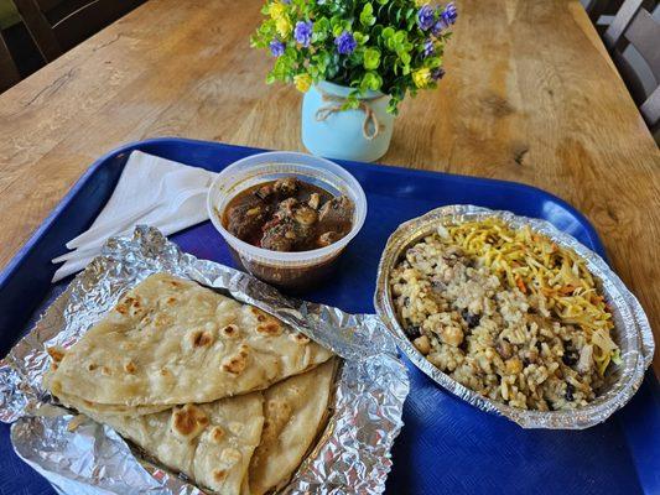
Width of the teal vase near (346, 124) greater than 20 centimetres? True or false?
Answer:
false
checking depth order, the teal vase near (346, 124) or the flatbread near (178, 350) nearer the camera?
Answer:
the flatbread
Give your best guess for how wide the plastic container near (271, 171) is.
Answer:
about 10.7 centimetres
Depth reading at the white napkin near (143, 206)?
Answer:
about 54.3 centimetres
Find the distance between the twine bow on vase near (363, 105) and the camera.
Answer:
about 54.2 centimetres
